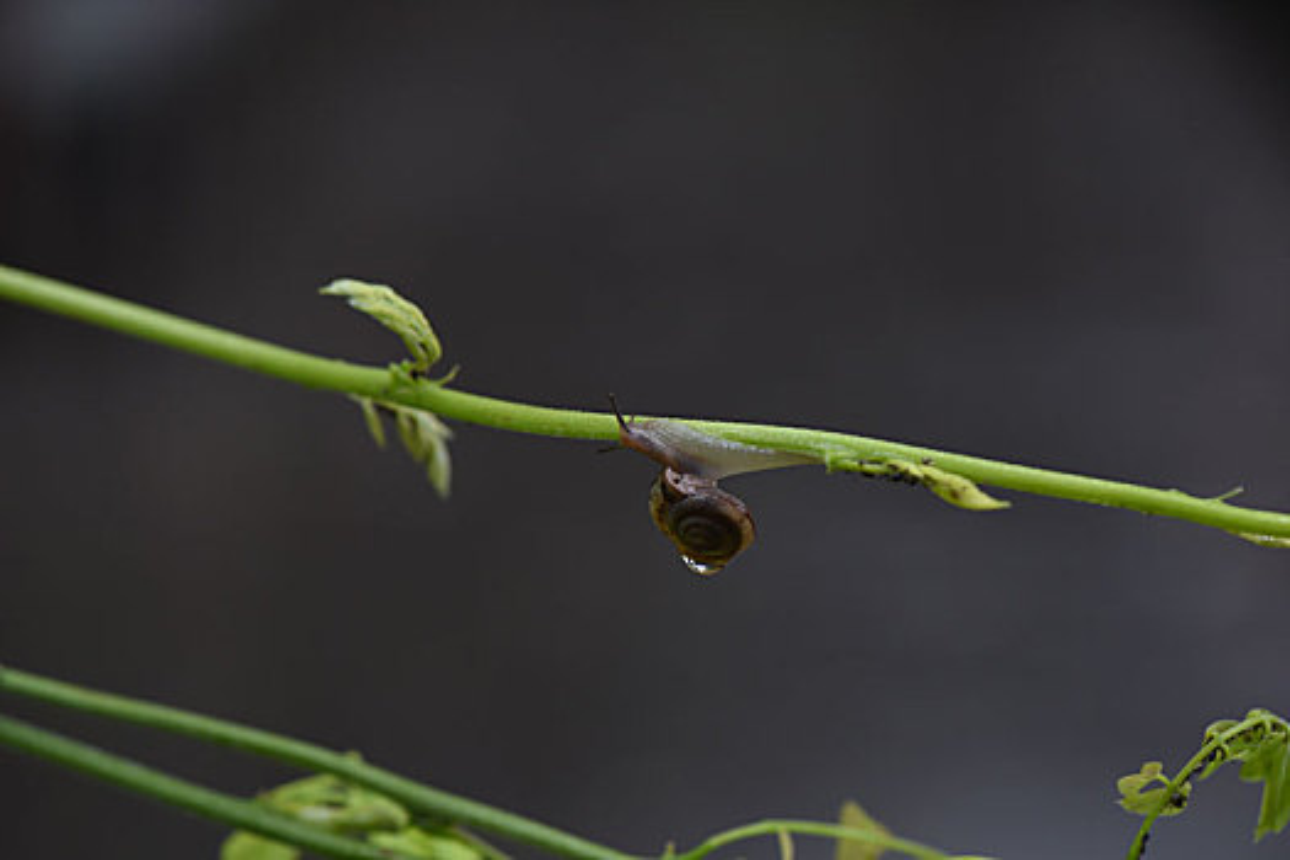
<question>What's the as-the-crow-flies distance from the surface at x=384, y=387 to the green leaf located at x=922, y=477 in centimeters?</question>
<answer>5.4 centimetres</answer>
<question>The green leaf located at x=922, y=477: more than 9 centimetres from the lens or not? (Y/N)</question>
<answer>Y</answer>
<question>For this image, determine the depth of the surface at x=384, y=387. [centimeters]</question>
<answer>17.8 centimetres</answer>
<question>Is it more than 30 centimetres from the camera to the surface at x=703, y=522? (Y/N)</question>
<answer>N</answer>
